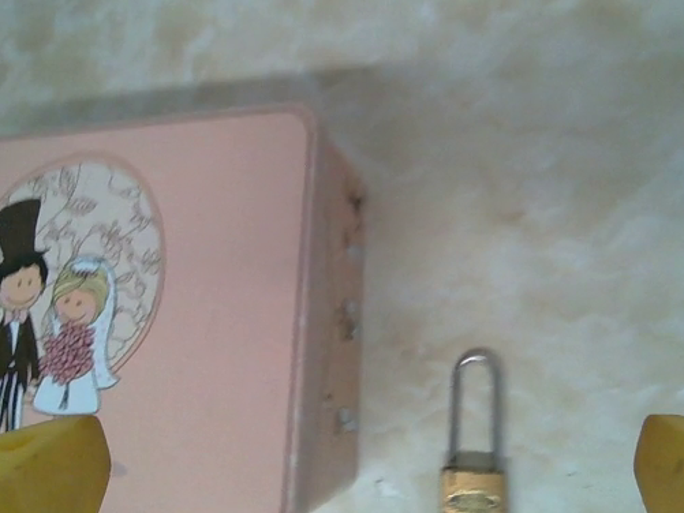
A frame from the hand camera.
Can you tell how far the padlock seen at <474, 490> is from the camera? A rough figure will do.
It's 25 cm away.

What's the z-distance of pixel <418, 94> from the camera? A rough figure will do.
About 31 cm.

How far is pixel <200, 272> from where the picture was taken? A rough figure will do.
23 cm.

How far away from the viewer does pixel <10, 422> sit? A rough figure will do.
Somewhere near 24 cm.

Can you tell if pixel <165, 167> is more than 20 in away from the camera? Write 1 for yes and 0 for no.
0

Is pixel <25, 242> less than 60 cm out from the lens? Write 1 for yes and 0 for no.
1

